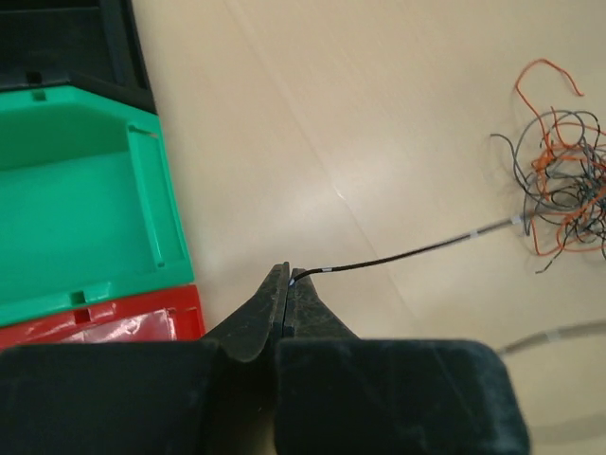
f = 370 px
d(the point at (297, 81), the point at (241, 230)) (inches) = 5.6
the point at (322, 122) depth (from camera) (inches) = 12.7
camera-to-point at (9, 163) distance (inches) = 9.8
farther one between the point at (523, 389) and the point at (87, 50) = point at (523, 389)
